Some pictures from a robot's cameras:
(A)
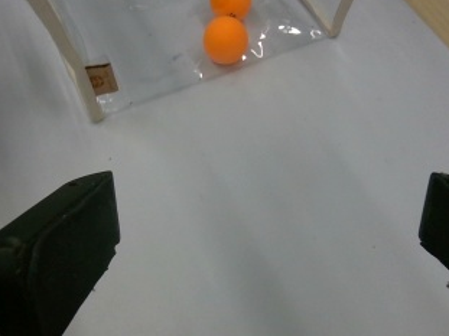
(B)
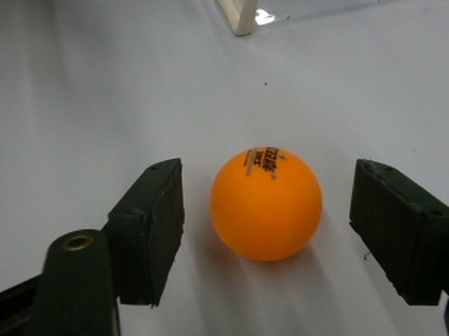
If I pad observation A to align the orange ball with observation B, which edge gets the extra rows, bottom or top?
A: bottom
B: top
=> B
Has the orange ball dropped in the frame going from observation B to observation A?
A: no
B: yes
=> A
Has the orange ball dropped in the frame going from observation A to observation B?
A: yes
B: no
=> A
